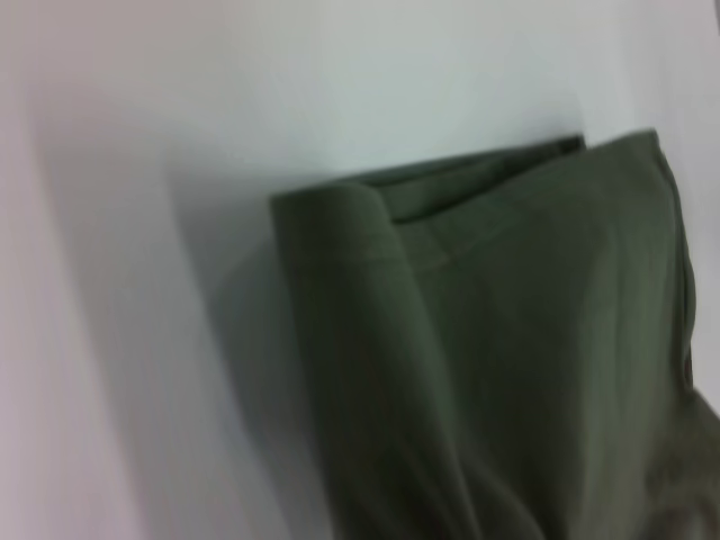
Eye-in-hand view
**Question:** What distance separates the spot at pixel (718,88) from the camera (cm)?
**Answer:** Depth: 60.3 centimetres.

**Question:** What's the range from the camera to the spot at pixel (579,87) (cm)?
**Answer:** 37.6 centimetres.

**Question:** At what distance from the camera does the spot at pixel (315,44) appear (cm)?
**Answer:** Close to 22.3 centimetres.

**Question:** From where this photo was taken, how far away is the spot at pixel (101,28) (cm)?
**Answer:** 16.7 centimetres.

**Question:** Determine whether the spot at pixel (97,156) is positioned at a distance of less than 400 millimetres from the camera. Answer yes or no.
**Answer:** yes

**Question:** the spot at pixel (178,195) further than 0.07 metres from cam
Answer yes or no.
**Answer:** yes

